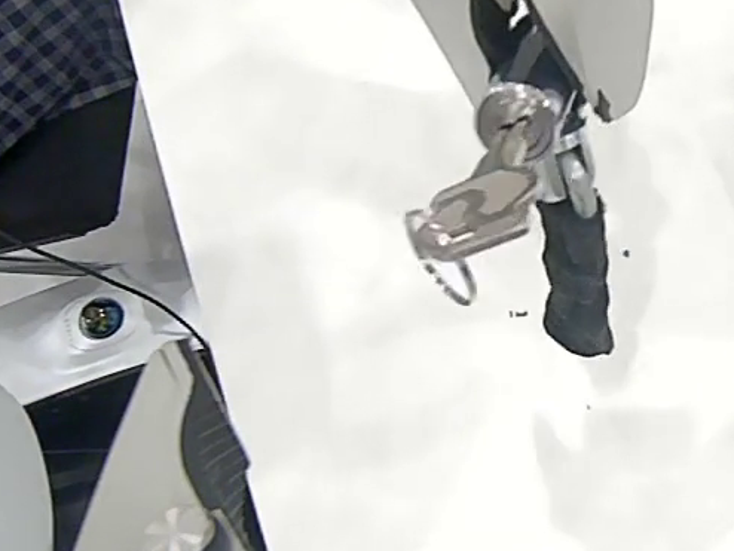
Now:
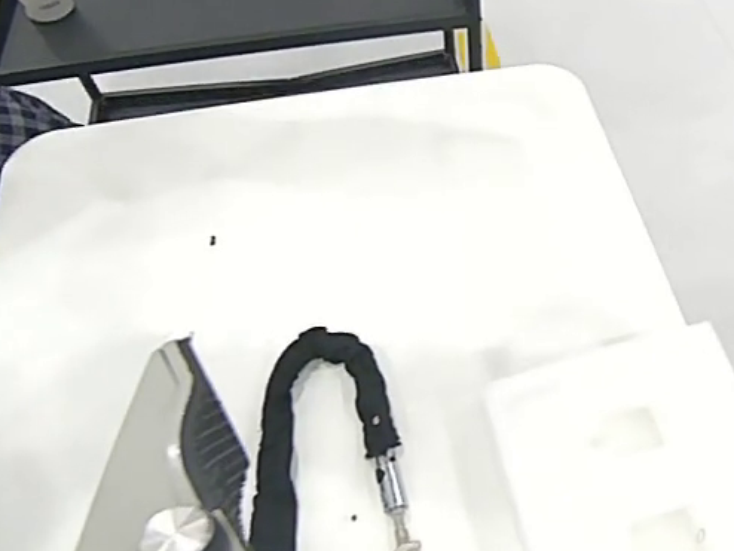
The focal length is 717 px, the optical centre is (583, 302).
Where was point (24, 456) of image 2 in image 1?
[258, 239]
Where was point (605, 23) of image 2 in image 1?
out of view
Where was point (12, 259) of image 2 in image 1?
[155, 25]
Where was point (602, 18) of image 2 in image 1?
out of view
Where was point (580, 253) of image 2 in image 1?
out of view
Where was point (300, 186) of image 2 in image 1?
out of view
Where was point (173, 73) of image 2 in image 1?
out of view
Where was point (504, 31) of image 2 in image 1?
out of view
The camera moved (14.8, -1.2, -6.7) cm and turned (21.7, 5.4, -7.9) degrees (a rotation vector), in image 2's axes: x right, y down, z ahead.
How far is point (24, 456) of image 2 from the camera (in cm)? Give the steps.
Same point in image 1: (258, 239)
Lens distortion: too large to triangulate
Depth ≈ 53.4 cm
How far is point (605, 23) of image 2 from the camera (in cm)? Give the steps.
Same point in image 1: out of view, so can't triangulate
Depth ≈ 179.1 cm
